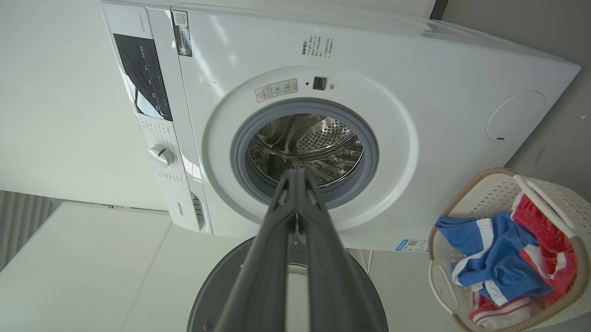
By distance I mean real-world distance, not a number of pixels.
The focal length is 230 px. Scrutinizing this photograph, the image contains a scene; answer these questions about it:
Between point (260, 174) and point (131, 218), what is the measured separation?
101.2 centimetres

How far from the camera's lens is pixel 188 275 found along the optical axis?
0.991 metres

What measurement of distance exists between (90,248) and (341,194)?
1.226 metres

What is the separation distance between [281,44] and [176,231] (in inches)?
44.70

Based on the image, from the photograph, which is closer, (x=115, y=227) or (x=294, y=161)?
(x=294, y=161)

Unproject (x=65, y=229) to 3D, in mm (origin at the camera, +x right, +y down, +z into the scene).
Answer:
(-1170, 340, 1129)

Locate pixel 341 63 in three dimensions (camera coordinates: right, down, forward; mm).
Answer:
(80, -164, 373)

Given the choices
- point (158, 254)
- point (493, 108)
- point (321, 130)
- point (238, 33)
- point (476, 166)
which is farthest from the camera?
point (158, 254)

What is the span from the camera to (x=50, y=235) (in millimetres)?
1095

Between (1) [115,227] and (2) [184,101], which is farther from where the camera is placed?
(1) [115,227]

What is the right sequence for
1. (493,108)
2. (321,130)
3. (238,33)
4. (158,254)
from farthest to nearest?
(158,254) → (321,130) → (493,108) → (238,33)

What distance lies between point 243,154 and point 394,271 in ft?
2.971

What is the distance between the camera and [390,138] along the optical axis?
484 millimetres

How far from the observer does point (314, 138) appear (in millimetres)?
924

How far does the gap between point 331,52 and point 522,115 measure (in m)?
0.400

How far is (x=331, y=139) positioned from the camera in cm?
90.3

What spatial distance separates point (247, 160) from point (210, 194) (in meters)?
0.144

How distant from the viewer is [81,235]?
1106mm

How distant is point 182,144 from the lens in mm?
499

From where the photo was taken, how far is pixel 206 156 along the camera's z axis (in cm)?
51.8

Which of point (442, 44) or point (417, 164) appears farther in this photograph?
point (417, 164)

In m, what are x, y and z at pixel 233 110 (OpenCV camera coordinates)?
(-0.118, -0.105, 0.451)

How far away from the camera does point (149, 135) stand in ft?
1.634
